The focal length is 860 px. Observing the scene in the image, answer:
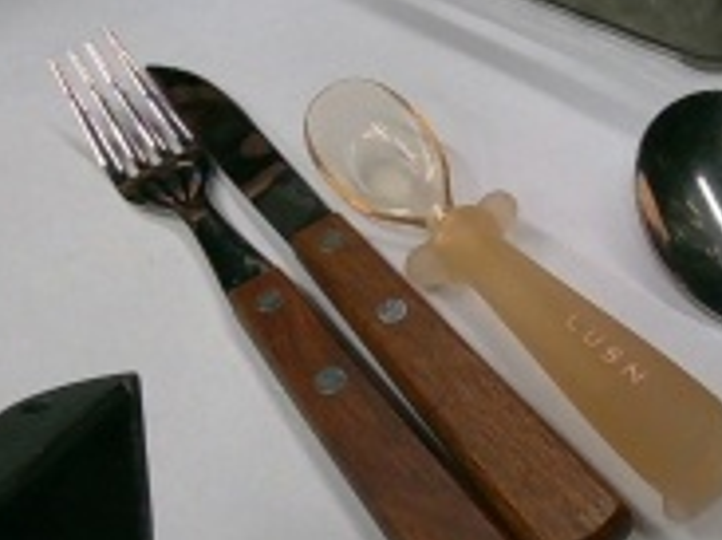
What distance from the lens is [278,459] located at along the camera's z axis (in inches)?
6.28

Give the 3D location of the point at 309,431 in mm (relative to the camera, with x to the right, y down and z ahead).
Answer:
(-9, 31, 162)

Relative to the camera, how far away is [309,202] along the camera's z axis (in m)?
0.201

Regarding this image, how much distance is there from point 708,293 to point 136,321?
0.121 m

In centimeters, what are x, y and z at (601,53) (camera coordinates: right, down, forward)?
(6.4, -5.7, 22.4)

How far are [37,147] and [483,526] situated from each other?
0.184 meters

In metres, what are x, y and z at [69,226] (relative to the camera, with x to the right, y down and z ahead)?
(-0.072, -0.010, 0.227)

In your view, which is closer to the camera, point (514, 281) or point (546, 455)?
point (546, 455)

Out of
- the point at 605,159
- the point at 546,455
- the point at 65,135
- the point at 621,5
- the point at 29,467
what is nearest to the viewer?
the point at 29,467

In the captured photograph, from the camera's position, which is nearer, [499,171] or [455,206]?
[455,206]

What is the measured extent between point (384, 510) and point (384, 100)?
116 mm

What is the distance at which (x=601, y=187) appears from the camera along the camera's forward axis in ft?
0.621

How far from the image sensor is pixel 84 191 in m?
0.236

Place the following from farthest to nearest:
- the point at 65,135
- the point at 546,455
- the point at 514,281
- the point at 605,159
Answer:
the point at 65,135 → the point at 605,159 → the point at 514,281 → the point at 546,455

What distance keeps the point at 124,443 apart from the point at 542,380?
0.090 meters

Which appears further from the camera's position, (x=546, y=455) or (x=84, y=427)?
(x=546, y=455)

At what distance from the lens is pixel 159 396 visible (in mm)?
178

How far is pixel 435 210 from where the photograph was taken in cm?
19.0

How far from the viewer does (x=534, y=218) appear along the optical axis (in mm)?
188

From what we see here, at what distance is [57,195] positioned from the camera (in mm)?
238

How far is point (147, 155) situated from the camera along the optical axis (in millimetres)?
236

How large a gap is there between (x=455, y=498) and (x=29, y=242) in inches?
5.55

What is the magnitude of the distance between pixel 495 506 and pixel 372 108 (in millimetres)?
120
